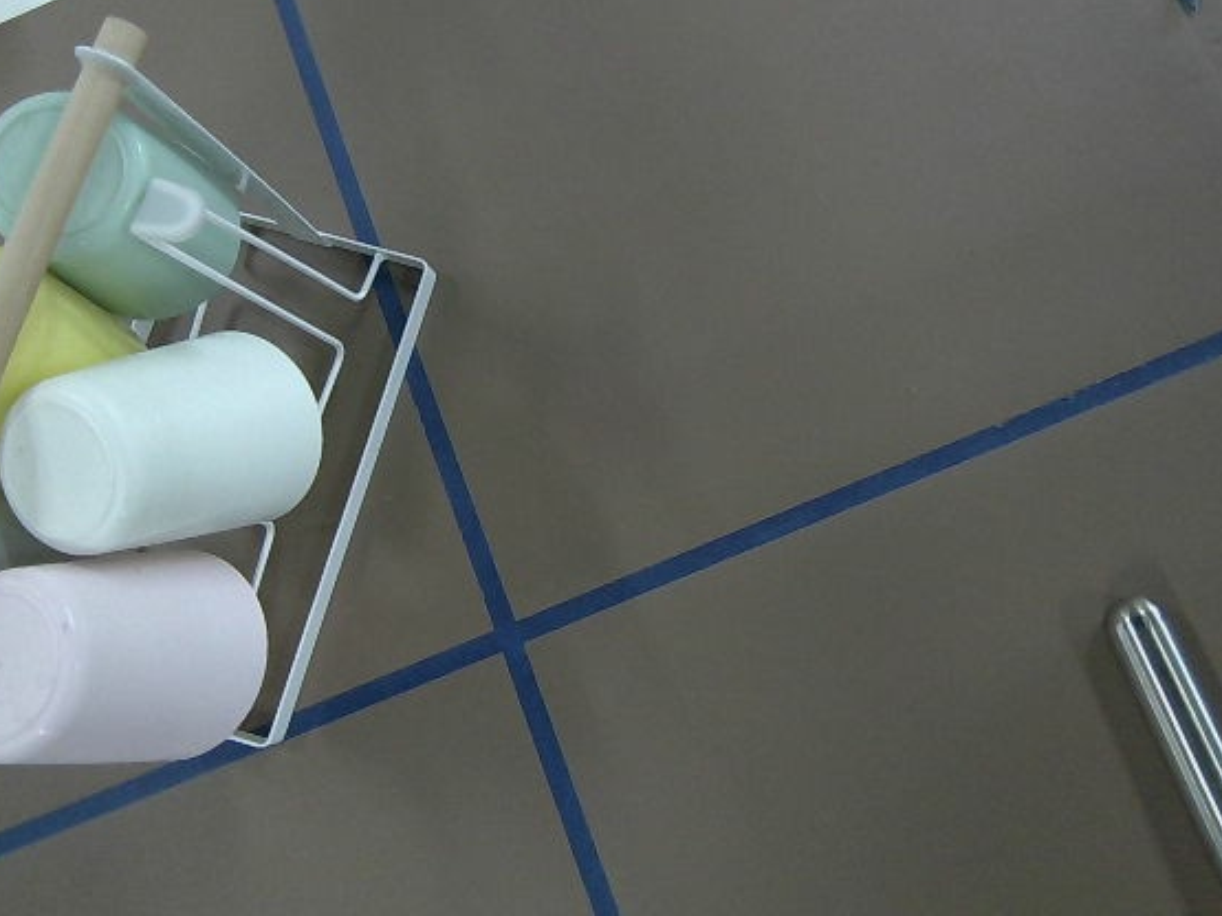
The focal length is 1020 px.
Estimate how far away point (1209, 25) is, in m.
0.477
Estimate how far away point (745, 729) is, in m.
0.432
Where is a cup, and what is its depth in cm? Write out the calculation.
Position in the image: (126, 657)
Edges: (95, 560), (103, 760)
Apparent size = √((103 - 95)² + (760 - 560)²) = 200 px
Physical size ≈ 6.3 cm
Depth = focal length × physical size / apparent size = 1020 × 6.3 / 200 = 32.1 cm
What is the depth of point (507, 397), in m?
0.473
